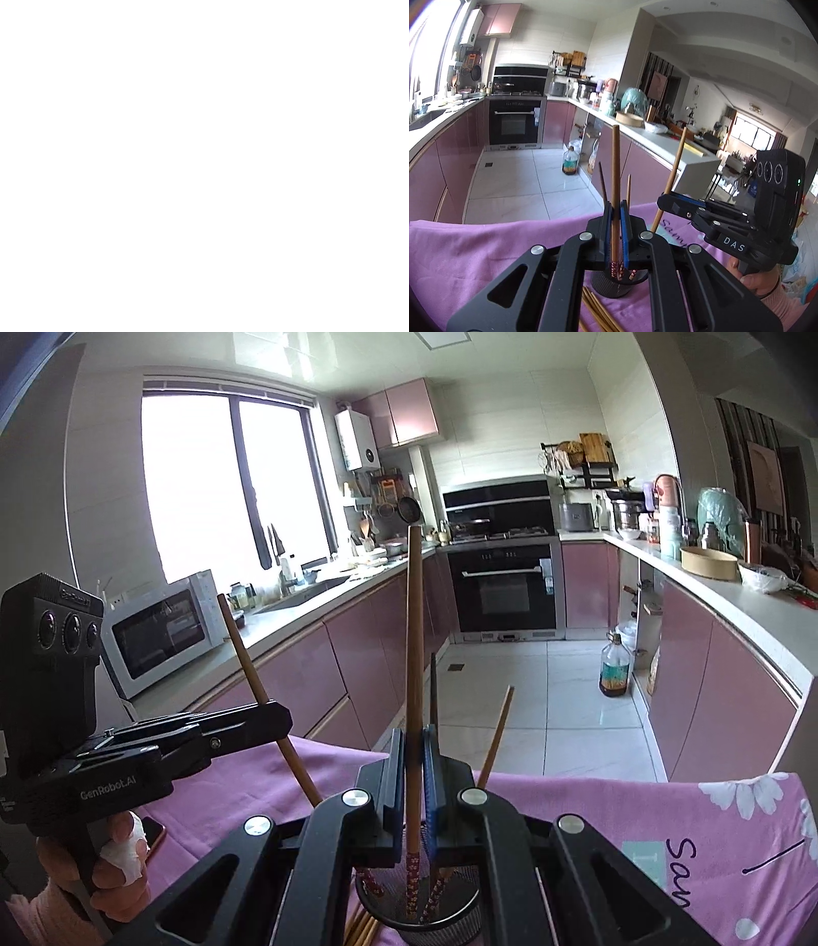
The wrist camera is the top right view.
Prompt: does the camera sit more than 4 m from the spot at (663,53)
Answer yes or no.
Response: no

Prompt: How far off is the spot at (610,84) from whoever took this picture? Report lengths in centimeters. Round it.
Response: 155 cm

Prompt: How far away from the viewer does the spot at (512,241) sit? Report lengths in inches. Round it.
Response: 10 in

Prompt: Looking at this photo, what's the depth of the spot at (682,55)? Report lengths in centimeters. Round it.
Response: 253 cm

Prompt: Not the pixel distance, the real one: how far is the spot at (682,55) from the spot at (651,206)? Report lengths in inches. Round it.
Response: 137 in

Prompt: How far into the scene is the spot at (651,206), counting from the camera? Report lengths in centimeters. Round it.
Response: 48 cm

